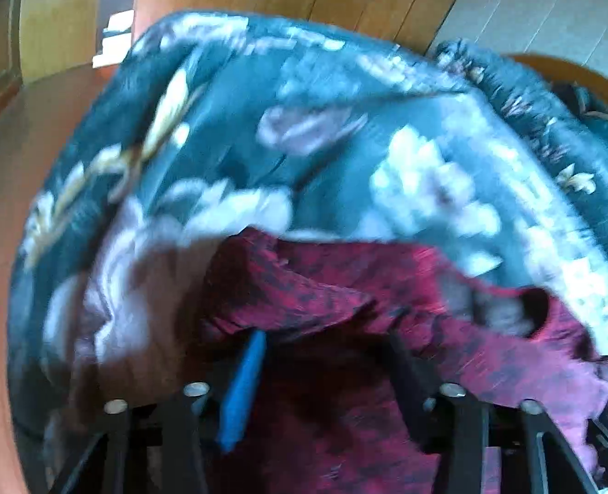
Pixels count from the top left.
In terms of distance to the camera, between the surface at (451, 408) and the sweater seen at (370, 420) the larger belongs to the sweater seen at (370, 420).
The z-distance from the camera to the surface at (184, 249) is 151 millimetres.
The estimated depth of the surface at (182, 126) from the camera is 196 millimetres.
